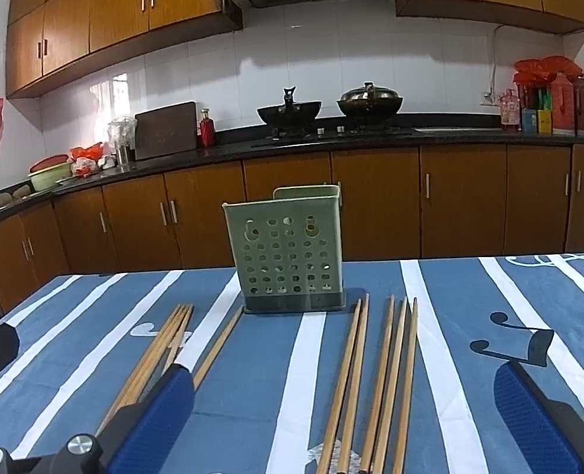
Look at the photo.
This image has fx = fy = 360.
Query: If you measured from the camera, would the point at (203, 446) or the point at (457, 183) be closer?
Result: the point at (203, 446)
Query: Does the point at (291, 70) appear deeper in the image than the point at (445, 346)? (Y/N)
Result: Y
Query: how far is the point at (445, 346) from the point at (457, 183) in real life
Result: around 130 centimetres
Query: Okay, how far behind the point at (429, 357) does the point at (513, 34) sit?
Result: around 133 centimetres
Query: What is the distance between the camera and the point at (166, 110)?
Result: around 200 centimetres
